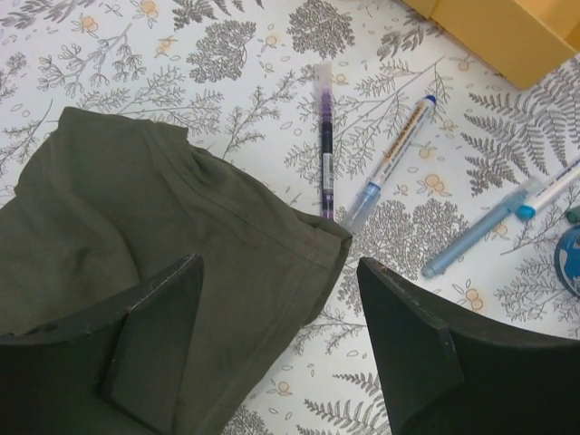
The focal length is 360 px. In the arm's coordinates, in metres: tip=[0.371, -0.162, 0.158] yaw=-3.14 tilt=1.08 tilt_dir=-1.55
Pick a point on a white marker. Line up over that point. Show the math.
White marker: at (566, 176)
Going straight down, the gripper lands at: (284, 275)
Error right in the picture ≈ 0.223 m
Error up in the picture ≈ 0.080 m
Picture right, in the arm's axes = (cos(yaw), sin(yaw)) = (cos(-3.14), sin(-3.14)) = (-1.000, -0.002)
Picture up, in the arm's axes = (-sin(yaw), cos(yaw)) = (0.002, -1.000)
Move = error right · picture right + error up · picture up = 0.223 · (-1.000, -0.002) + 0.080 · (0.002, -1.000) = (-0.223, -0.080) m
Target = tip + move = (0.371, -0.162) + (-0.223, -0.080) = (0.148, -0.242) m
Distance to move = √((-0.223)² + (-0.080)²) = 0.237 m
Lined up already (within 0.02 m)? 0.237 ≥ 0.02, so no
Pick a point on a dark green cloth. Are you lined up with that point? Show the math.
Dark green cloth: at (118, 198)
Going straight down, the gripper lands at: (284, 275)
Error right in the picture ≈ -0.129 m
Error up in the picture ≈ 0.057 m
Picture right, in the arm's axes = (cos(yaw), sin(yaw)) = (cos(-3.14), sin(-3.14)) = (-1.000, -0.002)
Picture up, in the arm's axes = (-sin(yaw), cos(yaw)) = (0.002, -1.000)
Move = error right · picture right + error up · picture up = -0.129 · (-1.000, -0.002) + 0.057 · (0.002, -1.000) = (0.129, -0.057) m
Target = tip + move = (0.371, -0.162) + (0.129, -0.057) = (0.500, -0.219) m
Distance to move = √(0.129² + (-0.057)²) = 0.141 m
Lined up (within 0.02 m)? 0.141 ≥ 0.02, so no
